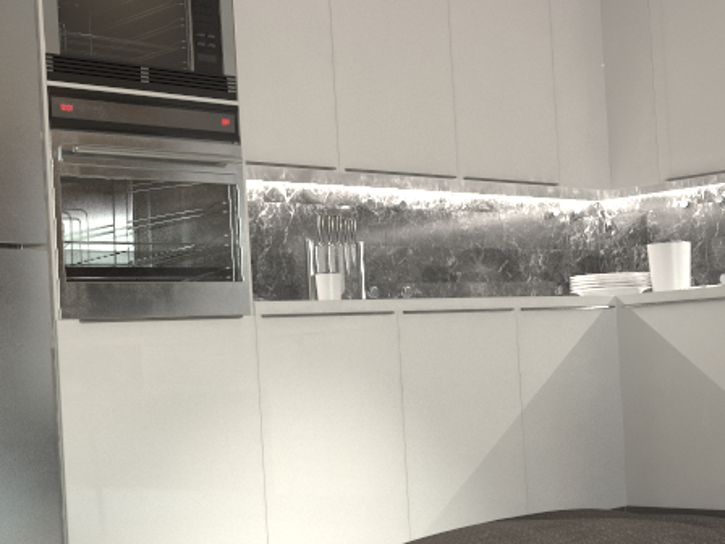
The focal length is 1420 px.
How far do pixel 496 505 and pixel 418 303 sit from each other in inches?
32.0

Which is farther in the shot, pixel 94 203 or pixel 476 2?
pixel 476 2

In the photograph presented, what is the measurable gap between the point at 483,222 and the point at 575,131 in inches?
21.4

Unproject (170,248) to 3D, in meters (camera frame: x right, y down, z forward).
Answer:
(-0.56, -0.07, 4.26)

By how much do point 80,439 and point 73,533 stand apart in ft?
0.85

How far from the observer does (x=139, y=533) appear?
13.4 ft

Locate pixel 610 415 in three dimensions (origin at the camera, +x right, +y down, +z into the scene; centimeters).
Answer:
(99, 57, 560)

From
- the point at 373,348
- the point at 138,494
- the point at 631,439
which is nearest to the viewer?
the point at 138,494

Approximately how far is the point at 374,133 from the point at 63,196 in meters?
1.49

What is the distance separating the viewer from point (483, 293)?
6016 millimetres

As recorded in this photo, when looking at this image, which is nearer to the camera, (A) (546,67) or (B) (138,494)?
(B) (138,494)

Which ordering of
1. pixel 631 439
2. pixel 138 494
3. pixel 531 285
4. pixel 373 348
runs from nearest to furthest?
1. pixel 138 494
2. pixel 373 348
3. pixel 631 439
4. pixel 531 285

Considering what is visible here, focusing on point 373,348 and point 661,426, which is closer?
point 373,348

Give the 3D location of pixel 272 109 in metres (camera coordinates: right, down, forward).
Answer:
(-0.30, -0.55, 4.88)

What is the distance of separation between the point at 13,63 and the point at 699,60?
118 inches

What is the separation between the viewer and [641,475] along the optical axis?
18.3 ft

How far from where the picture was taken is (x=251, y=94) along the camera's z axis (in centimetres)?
483

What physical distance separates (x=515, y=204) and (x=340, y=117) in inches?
53.6

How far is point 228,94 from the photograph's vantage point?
445 cm

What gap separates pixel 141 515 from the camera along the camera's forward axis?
410 cm

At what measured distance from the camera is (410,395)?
15.9 feet

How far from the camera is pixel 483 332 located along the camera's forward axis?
16.8ft

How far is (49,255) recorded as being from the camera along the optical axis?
13.1ft
